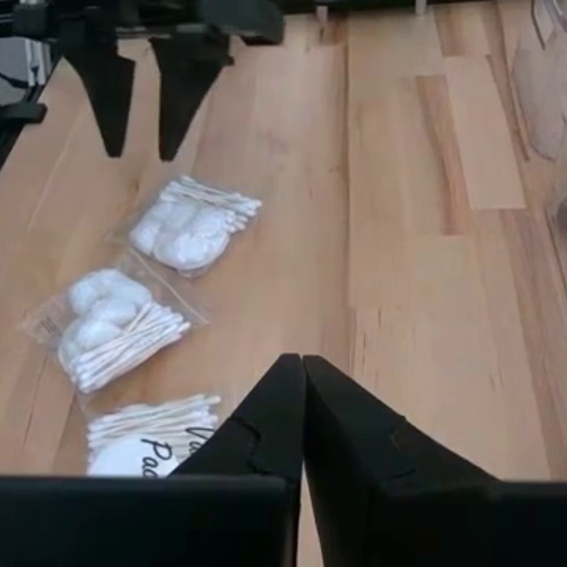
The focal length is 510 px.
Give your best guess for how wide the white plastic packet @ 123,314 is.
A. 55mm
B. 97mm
B
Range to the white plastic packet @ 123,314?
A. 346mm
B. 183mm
A
